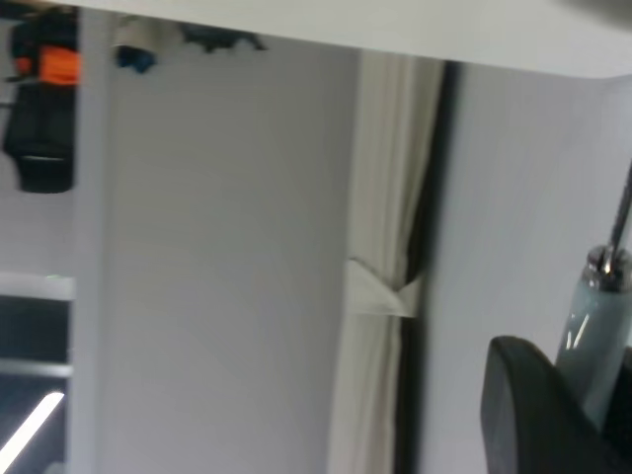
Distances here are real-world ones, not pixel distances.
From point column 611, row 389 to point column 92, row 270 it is 4.7 ft.
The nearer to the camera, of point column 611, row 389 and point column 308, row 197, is point column 611, row 389.
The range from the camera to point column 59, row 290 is 12.6 ft.
